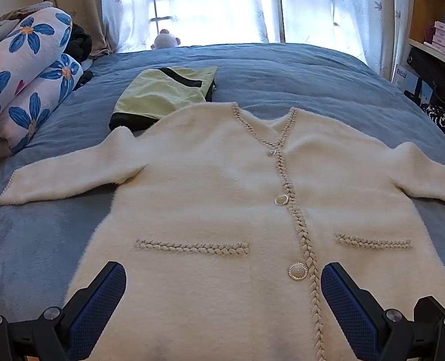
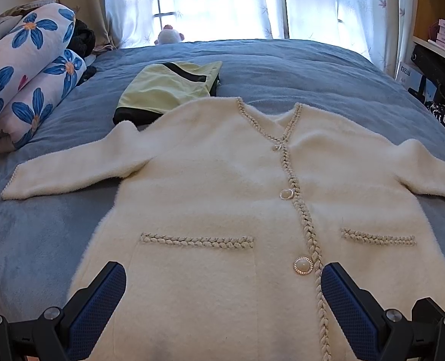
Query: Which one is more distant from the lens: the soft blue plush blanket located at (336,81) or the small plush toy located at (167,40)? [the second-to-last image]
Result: the small plush toy
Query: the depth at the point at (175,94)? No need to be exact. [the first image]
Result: roughly 64 cm
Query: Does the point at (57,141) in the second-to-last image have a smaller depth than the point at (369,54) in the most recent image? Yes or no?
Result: yes
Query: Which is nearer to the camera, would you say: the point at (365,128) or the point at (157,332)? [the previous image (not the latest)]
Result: the point at (157,332)
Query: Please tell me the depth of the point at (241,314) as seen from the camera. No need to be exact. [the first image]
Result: roughly 21 cm
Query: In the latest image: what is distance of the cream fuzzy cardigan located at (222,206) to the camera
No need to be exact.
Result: roughly 33 cm
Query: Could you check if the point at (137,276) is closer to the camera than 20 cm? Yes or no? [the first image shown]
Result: no
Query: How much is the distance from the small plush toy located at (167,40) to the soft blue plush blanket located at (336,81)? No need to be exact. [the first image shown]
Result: roughly 104 cm
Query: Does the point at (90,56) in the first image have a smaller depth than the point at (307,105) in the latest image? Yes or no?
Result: no
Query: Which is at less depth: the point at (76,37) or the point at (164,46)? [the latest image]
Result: the point at (76,37)
